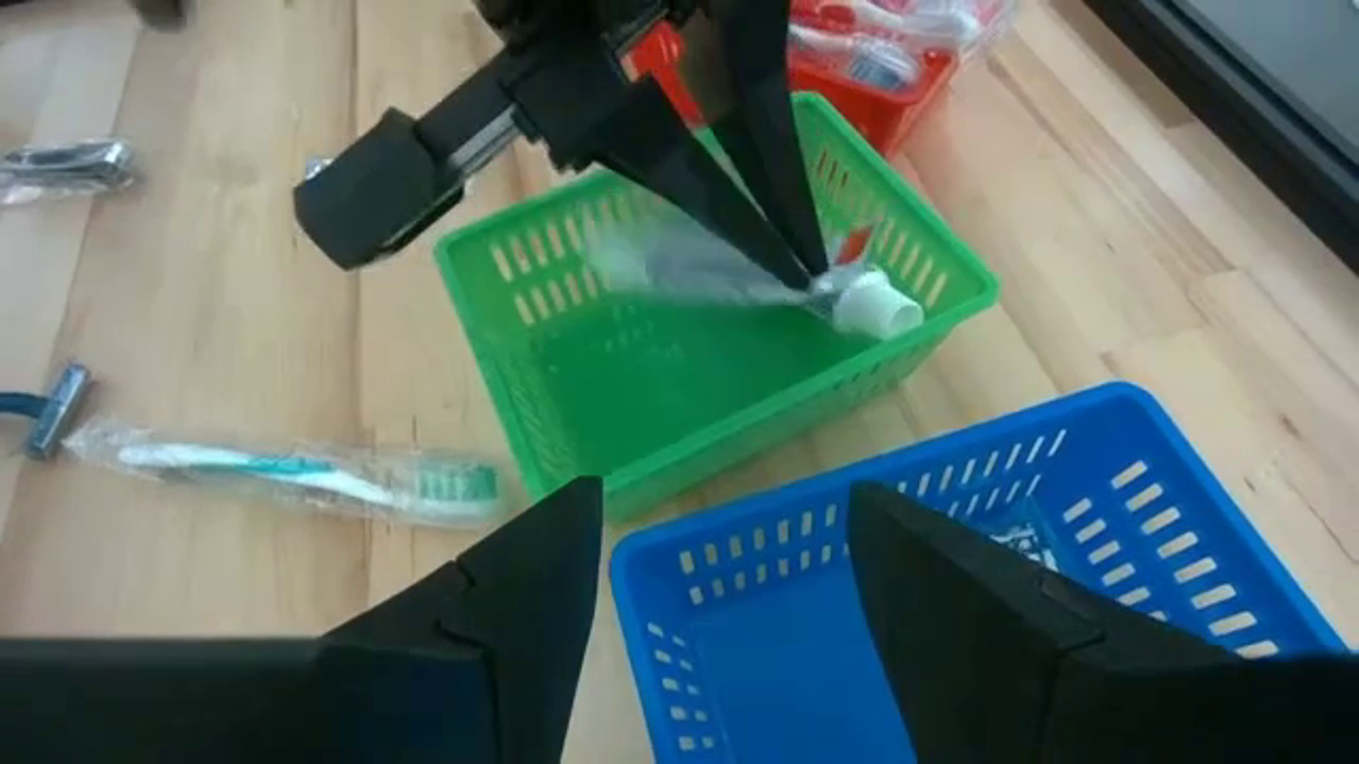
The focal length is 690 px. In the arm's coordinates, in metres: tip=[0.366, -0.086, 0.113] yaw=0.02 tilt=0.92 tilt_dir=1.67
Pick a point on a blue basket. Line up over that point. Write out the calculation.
Blue basket: pixel (818, 616)
Spot straight below the gripper: (747, 651)
Gap right in the picture ≈ 0.023 m
Gap up in the picture ≈ 0.011 m
Picture right, in the arm's axes = (cos(yaw), sin(yaw)) = (cos(0.02), sin(0.02)) = (1.000, 0.020)
Picture up, in the arm's axes = (-sin(yaw), cos(yaw)) = (-0.020, 1.000)
Move = gap right × picture right + gap up × picture up = 0.023 × (1.000, 0.020) + 0.011 × (-0.020, 1.000) = (0.023, 0.011) m
Target = tip + move = (0.366, -0.086) + (0.023, 0.011) = (0.389, -0.075) m
Length of the move = √(0.023² + 0.011²) = 0.025 m
Lined up before the move (within 0.02 m)? 0.025 ≥ 0.02, so no
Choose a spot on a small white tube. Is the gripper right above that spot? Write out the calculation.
Small white tube: pixel (731, 281)
Spot straight below the gripper: (747, 651)
Gap right in the picture ≈ 0.001 m
Gap up in the picture ≈ 0.099 m
Picture right, in the arm's axes = (cos(yaw), sin(yaw)) = (cos(0.02), sin(0.02)) = (1.000, 0.020)
Picture up, in the arm's axes = (-sin(yaw), cos(yaw)) = (-0.020, 1.000)
Move = gap right × picture right + gap up × picture up = 0.001 × (1.000, 0.020) + 0.099 × (-0.020, 1.000) = (-0.001, 0.099) m
Target = tip + move = (0.366, -0.086) + (-0.001, 0.099) = (0.365, 0.013) m
Length of the move = √((-0.001)² + 0.099²) = 0.099 m
Lined up (within 0.02 m)? 0.099 ≥ 0.02, so no
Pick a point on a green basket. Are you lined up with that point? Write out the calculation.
Green basket: pixel (635, 363)
Spot straight below the gripper: (747, 651)
Gap right in the picture ≈ -0.038 m
Gap up in the picture ≈ 0.107 m
Picture right, in the arm's axes = (cos(yaw), sin(yaw)) = (cos(0.02), sin(0.02)) = (1.000, 0.020)
Picture up, in the arm's axes = (-sin(yaw), cos(yaw)) = (-0.020, 1.000)
Move = gap right × picture right + gap up × picture up = -0.038 × (1.000, 0.020) + 0.107 × (-0.020, 1.000) = (-0.040, 0.106) m
Target = tip + move = (0.366, -0.086) + (-0.040, 0.106) = (0.326, 0.020) m
Length of the move = √((-0.040)² + 0.106²) = 0.113 m
Lined up (within 0.02 m)? 0.113 ≥ 0.02, so no
